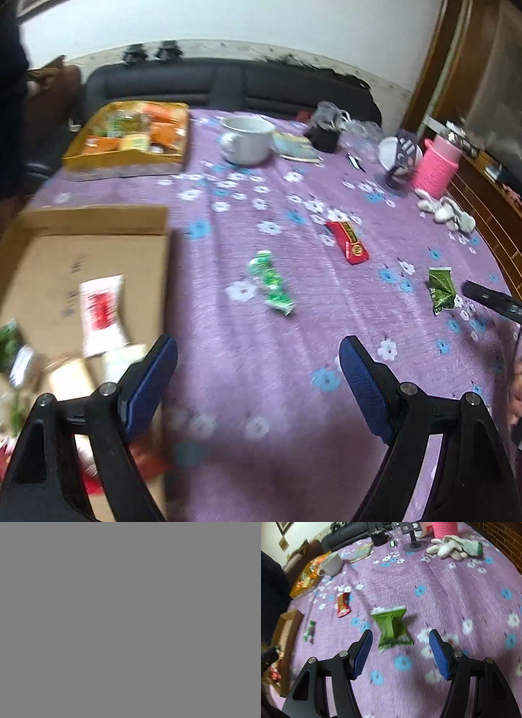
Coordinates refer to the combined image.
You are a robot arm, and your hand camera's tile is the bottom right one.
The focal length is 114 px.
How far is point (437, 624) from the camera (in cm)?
15.9
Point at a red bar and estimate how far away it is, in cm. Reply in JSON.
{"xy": [343, 605], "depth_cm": 23.2}
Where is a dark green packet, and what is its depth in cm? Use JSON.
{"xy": [393, 628], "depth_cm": 14.6}
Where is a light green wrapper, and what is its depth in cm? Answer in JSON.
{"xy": [310, 633], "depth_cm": 21.1}
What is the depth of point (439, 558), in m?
0.244
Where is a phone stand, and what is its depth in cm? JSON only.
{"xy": [410, 527], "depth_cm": 27.1}
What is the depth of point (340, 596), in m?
0.248
